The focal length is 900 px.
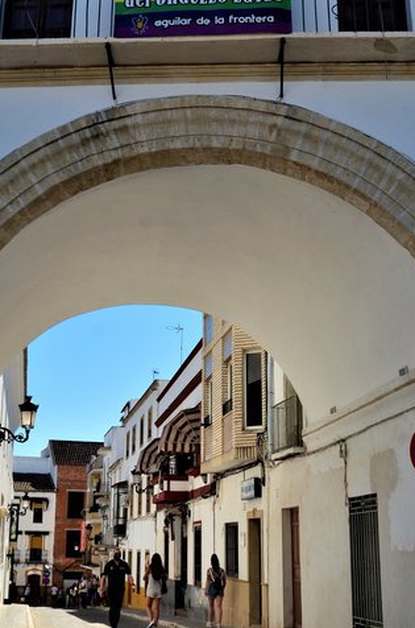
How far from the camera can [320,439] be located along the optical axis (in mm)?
13151

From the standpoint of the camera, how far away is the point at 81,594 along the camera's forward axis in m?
32.2

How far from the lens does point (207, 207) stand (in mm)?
10350

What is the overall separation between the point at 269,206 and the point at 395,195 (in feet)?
6.06

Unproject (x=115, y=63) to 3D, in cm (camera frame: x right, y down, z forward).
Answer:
(-92, -249, 882)

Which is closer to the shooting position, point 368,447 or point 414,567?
point 414,567

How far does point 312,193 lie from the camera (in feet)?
30.4

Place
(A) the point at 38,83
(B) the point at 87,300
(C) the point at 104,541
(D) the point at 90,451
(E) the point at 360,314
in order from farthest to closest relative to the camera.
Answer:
1. (D) the point at 90,451
2. (C) the point at 104,541
3. (B) the point at 87,300
4. (E) the point at 360,314
5. (A) the point at 38,83

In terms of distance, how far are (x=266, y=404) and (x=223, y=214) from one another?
757 centimetres

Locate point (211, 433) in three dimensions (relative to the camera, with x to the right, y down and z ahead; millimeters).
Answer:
(92, 2814, 21498)

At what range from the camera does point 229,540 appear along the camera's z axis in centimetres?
2012

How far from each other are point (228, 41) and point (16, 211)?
2.62 metres

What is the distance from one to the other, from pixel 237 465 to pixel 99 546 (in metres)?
30.7

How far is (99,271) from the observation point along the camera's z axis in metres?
12.1

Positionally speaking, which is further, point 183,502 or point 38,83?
point 183,502

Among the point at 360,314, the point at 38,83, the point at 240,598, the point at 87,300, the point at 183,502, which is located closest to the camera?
the point at 38,83

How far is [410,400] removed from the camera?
9.57 m

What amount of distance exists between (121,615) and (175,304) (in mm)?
13264

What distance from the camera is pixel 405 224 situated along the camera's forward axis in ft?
27.7

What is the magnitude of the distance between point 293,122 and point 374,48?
3.54 ft

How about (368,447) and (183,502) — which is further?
(183,502)

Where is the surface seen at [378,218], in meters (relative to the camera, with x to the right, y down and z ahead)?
(1.65, -0.92, 8.63)

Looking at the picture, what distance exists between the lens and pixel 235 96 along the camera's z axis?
8.83m
